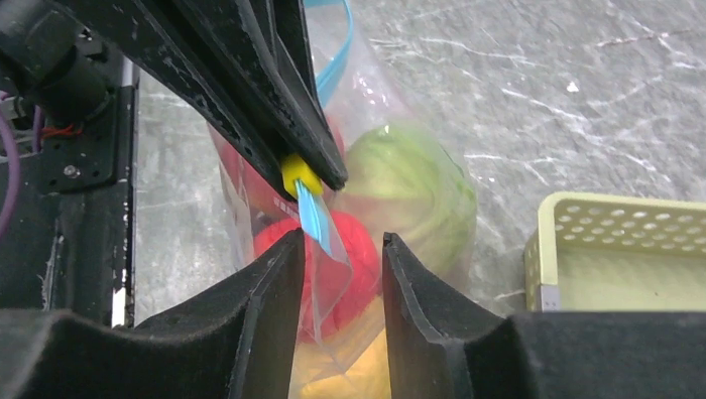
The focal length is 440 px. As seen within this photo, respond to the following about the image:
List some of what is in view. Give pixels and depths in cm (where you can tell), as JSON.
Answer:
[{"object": "zipper", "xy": [313, 211], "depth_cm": 12.8}, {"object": "bag", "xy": [366, 79]}]

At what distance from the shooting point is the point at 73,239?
39.0 centimetres

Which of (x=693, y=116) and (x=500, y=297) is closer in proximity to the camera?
(x=500, y=297)

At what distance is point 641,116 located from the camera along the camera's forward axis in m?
0.408

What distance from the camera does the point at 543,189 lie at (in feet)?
1.258

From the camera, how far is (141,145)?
0.429 m

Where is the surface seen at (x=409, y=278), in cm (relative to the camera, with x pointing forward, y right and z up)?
(10.1, 1.3, -1.8)

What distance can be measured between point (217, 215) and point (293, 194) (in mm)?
287

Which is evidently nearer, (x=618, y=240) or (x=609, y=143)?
(x=618, y=240)

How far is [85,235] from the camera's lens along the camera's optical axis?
392 mm

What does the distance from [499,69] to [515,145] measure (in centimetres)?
9.1

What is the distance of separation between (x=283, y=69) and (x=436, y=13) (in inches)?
15.89

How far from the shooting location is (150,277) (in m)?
0.374

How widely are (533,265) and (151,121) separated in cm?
38.0

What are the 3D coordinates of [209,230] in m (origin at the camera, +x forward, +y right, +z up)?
(0.388, -0.127, -0.027)

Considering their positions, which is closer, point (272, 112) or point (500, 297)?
point (272, 112)

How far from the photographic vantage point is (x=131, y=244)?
0.387 m

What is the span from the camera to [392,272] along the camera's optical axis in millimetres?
107
